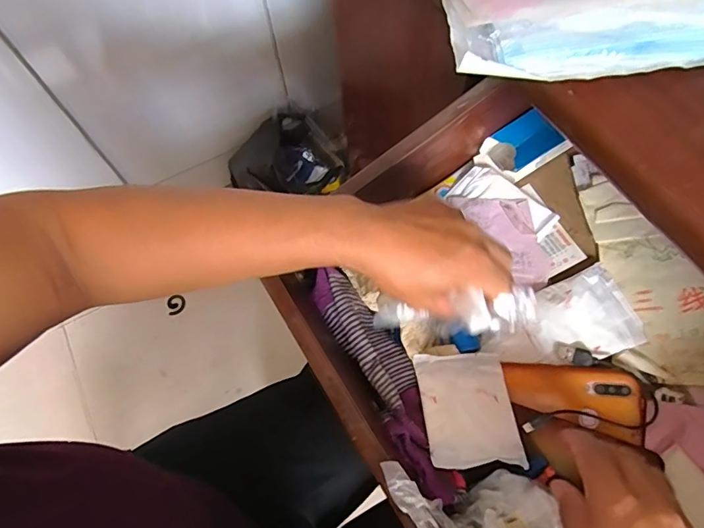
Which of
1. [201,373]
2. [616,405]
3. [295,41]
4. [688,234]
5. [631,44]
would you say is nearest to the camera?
[688,234]

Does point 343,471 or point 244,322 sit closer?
point 343,471

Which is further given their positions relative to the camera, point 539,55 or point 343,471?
point 343,471

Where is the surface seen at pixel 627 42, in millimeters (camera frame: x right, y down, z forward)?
(169, -136, 287)

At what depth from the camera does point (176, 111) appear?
0.888 metres

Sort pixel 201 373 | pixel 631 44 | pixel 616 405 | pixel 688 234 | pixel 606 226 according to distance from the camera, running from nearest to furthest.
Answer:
pixel 688 234, pixel 631 44, pixel 616 405, pixel 606 226, pixel 201 373

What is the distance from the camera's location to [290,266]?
313 millimetres

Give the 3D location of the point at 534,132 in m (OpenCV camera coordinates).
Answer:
(0.171, -0.124, 0.439)

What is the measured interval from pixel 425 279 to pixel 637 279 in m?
0.214

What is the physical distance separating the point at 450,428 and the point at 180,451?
10.64 inches

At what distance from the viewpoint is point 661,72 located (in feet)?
0.946

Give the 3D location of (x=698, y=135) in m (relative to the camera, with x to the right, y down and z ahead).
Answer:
(0.203, -0.075, 0.275)

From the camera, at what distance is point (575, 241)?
0.423 meters

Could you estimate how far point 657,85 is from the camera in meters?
0.287

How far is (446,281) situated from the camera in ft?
1.036

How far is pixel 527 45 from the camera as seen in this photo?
0.292 metres

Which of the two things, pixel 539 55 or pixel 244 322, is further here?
pixel 244 322

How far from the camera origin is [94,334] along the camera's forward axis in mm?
948

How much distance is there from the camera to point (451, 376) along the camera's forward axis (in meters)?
0.385

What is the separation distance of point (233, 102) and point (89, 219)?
698mm

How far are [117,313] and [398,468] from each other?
0.845m

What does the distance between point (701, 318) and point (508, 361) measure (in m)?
0.154
